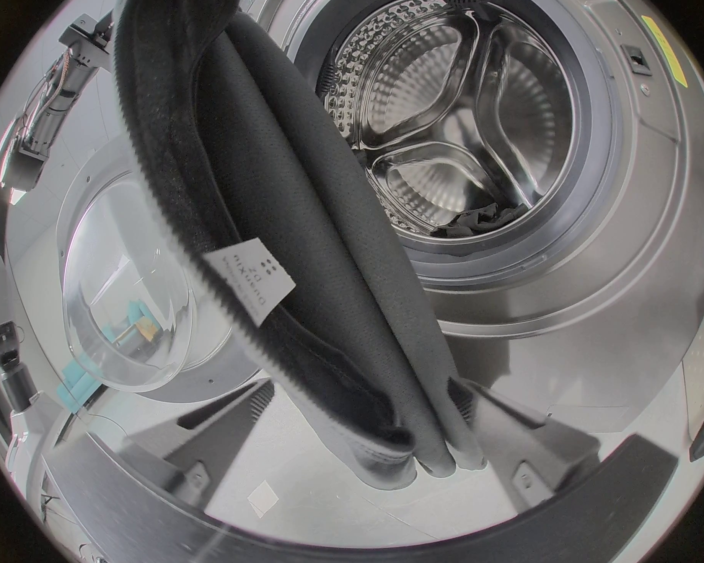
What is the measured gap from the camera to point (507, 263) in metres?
0.14

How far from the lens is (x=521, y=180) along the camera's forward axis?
0.28m

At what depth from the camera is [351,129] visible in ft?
1.38

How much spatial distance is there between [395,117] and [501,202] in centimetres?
30.3

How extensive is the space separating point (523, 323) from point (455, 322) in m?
0.08

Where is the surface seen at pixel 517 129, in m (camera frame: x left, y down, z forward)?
(-0.295, -0.273, 0.230)

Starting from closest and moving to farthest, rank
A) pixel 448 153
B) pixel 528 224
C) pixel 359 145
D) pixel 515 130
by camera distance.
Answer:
1. pixel 528 224
2. pixel 515 130
3. pixel 448 153
4. pixel 359 145

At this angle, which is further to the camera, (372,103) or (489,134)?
(372,103)

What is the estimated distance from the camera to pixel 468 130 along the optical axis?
0.930 ft

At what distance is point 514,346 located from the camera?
170 millimetres

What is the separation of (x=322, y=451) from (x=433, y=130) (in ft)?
2.38

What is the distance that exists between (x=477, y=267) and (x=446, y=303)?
5.9 cm

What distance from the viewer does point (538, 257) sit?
12.0 centimetres

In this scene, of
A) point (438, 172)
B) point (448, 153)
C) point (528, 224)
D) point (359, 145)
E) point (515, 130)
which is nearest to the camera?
point (528, 224)

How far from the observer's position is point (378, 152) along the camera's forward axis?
0.44 m

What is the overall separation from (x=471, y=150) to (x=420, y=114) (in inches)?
5.19

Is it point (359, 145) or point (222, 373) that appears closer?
point (222, 373)

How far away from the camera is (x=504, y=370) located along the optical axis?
195 mm

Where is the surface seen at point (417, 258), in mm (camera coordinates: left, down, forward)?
(-77, -27, 227)

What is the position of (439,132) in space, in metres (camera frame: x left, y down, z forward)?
(-0.175, -0.303, 0.323)

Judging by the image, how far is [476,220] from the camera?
0.22 m

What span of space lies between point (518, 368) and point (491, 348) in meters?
0.05

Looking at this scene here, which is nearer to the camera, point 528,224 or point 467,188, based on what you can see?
point 528,224
